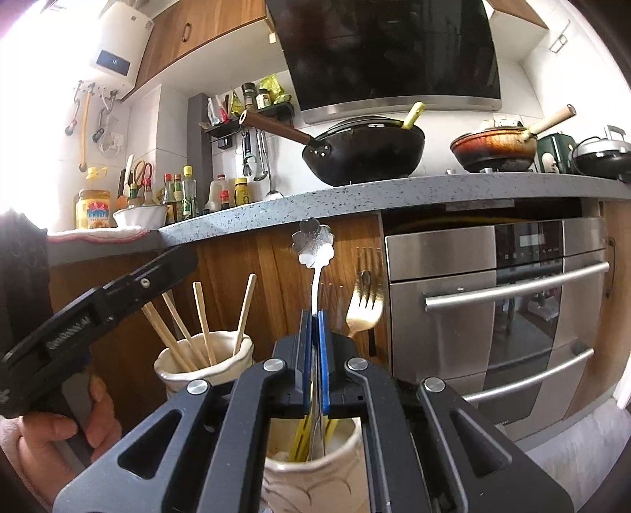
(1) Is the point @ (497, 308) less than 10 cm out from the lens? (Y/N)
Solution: N.
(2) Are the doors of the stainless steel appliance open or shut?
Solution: The doors of the stainless steel appliance are shut.
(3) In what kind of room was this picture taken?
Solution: A home kitchen
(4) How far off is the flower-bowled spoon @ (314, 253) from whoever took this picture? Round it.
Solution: 15 cm.
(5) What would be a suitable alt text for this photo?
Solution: A dark gripper reaches toward utensils in a pale ceramic holder, with pans on a grey counter behind.
